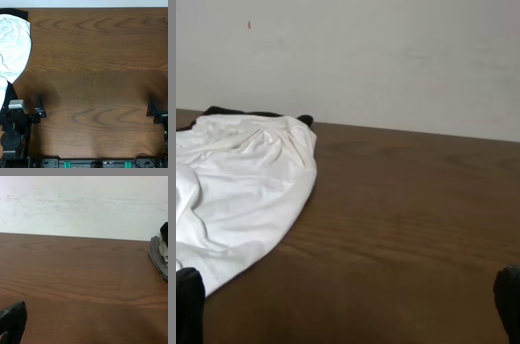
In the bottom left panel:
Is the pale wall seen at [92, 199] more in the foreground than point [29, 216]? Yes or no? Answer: Yes
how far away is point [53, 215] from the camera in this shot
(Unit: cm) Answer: That's 61.1 cm.
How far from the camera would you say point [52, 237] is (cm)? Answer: Close to 63.5 cm.
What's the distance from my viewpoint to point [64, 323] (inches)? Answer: Point [64, 323] sits about 11.2 in away.
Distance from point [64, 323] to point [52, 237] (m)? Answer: Estimated: 0.417 m.
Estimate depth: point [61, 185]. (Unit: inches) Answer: Around 21.5 in.
